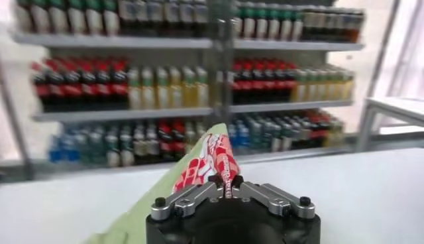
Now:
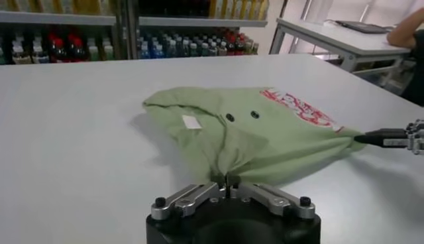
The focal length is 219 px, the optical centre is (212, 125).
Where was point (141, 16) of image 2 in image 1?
[232, 105]
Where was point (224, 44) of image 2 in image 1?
[307, 124]
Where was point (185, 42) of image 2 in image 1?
[268, 124]
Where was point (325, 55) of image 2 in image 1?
out of view
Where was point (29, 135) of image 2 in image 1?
out of view
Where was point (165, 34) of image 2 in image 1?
[249, 117]
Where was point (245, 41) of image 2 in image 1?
[330, 120]
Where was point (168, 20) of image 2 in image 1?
[255, 107]
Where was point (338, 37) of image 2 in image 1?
out of view
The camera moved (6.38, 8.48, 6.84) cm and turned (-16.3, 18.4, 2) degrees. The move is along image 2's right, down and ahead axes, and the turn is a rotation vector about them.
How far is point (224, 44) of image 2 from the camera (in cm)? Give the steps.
Match in image 1: (307, 124)
Lens distortion: small
With the camera's turn undone = (307, 124) rotated by (16.3, -18.4, -2) degrees = (232, 60)
Disparity in y = 60 - 44 = 16 px
Pixels from centre = 60 - 125 = -65 px
Depth = (focal length * move down - pixels from centre * move ahead) / disparity = (219 * 8.48 - (-65) * 6.84) / 16 = (1857.12 - (-444.6)) / 16 = 2301.72 / 16 = 143.9 cm
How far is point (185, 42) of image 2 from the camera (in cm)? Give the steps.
Match in image 1: (268, 124)
Lens distortion: small
With the camera's turn undone = (268, 124) rotated by (16.3, -18.4, -2) degrees = (196, 60)
Disparity in y = 60 - 42 = 18 px
Pixels from centre = 60 - 125 = -65 px
Depth = (focal length * move down - pixels from centre * move ahead) / disparity = (219 * 8.48 - (-65) * 6.84) / 18 = (1857.12 - (-444.6)) / 18 = 2301.72 / 18 = 127.9 cm
